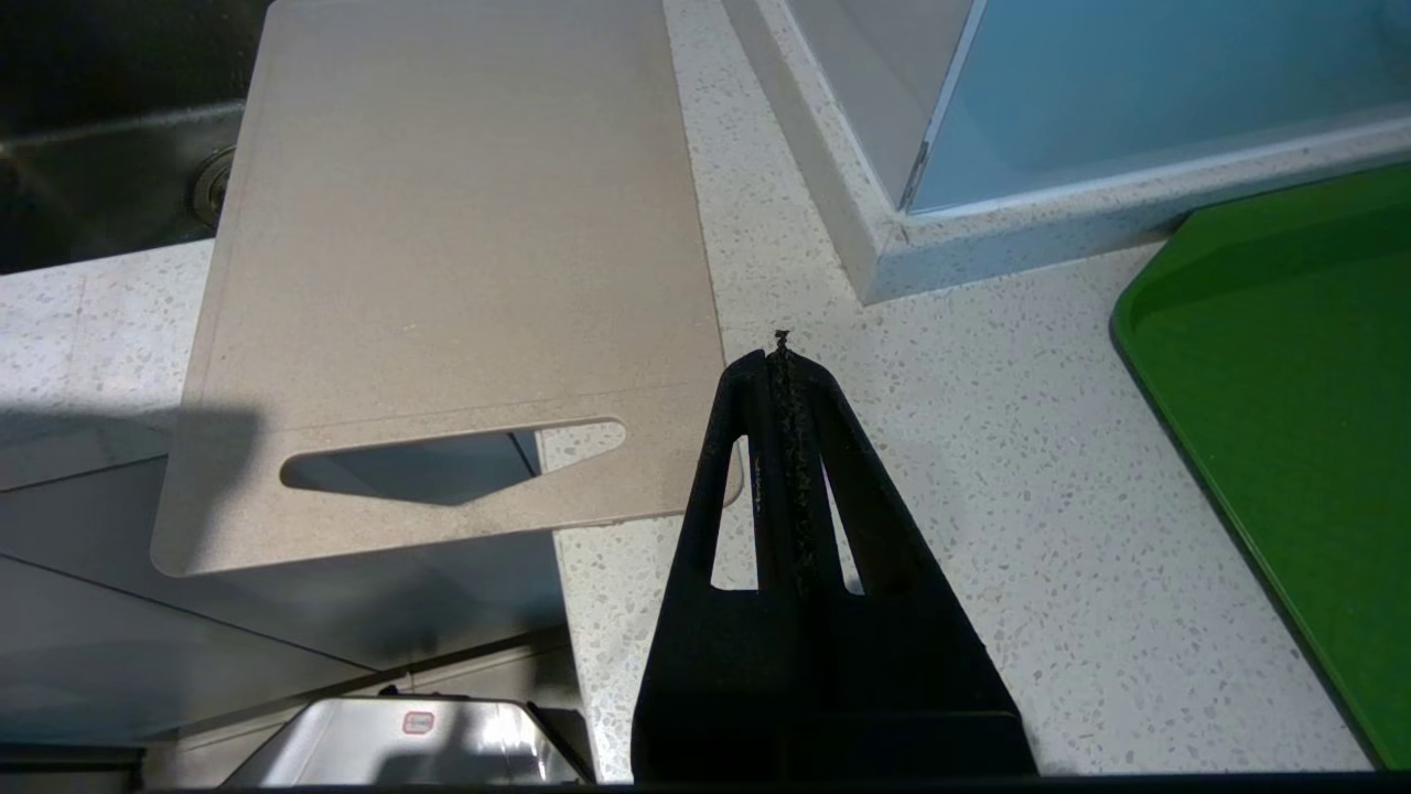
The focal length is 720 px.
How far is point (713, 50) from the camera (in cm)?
44.1
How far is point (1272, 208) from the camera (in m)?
0.361
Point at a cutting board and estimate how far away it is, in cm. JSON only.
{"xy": [464, 242], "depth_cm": 36.7}
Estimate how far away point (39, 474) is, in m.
0.350
